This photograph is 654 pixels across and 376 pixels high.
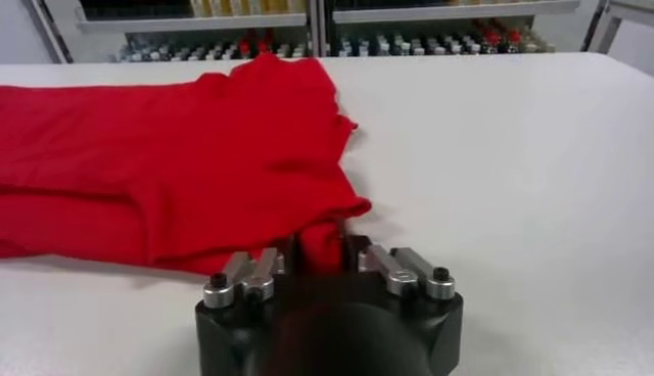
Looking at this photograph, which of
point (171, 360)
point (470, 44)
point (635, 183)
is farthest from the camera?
point (470, 44)

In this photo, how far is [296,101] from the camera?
16.13 inches

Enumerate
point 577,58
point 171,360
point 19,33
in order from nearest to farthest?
point 171,360
point 577,58
point 19,33

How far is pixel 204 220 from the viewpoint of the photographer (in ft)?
0.829

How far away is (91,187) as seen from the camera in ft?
0.936

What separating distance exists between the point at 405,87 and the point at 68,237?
40.8 cm

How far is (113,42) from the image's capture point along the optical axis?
152.4 cm

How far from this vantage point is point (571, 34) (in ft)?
4.184

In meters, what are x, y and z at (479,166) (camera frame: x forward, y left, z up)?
(0.316, -0.139, 0.024)

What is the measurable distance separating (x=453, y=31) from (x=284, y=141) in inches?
56.33

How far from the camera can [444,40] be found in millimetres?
1424

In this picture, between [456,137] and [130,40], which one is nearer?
[456,137]

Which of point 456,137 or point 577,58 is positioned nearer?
point 456,137

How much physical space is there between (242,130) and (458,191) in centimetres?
22.4

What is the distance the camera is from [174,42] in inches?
60.03

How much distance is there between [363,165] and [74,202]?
0.250m

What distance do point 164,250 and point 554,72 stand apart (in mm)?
547

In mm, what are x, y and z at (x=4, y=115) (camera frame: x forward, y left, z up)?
(416, 403, 94)

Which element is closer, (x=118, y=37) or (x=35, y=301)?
(x=35, y=301)

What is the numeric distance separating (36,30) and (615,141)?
2.639m

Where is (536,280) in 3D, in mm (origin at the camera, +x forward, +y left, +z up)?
(216, -133, -57)

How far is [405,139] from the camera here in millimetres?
359

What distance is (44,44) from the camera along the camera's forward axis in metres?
1.941
